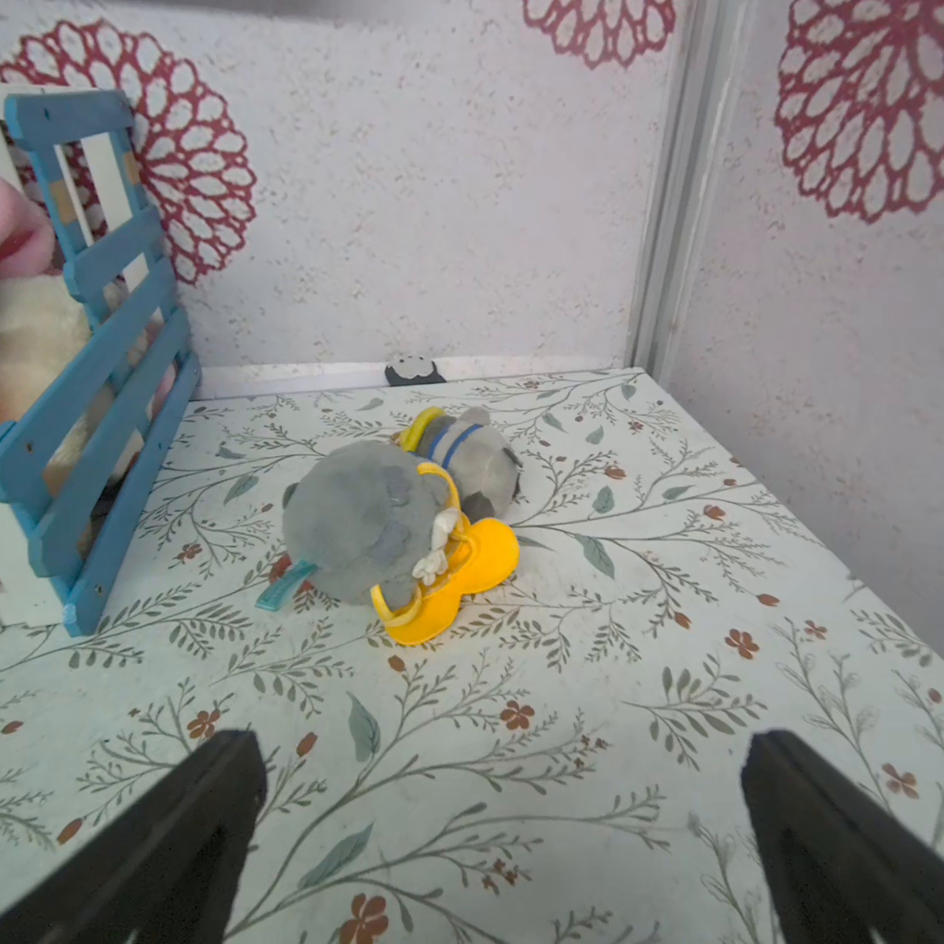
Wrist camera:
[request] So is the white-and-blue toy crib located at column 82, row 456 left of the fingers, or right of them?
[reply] left
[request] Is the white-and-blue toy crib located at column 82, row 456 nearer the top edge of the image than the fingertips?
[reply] yes
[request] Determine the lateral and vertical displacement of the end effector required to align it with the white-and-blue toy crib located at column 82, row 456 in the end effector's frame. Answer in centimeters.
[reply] left: 22.3 centimeters and down: 3.4 centimeters
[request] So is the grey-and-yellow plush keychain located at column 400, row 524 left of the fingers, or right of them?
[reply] left
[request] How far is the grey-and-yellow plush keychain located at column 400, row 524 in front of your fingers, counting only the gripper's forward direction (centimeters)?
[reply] about 14.9 centimeters
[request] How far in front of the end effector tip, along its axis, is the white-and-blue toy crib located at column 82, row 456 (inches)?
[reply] about 7.3 inches
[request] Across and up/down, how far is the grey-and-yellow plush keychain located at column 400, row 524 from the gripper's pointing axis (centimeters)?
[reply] left: 5.0 centimeters and down: 4.8 centimeters
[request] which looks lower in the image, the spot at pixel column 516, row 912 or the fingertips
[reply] the spot at pixel column 516, row 912
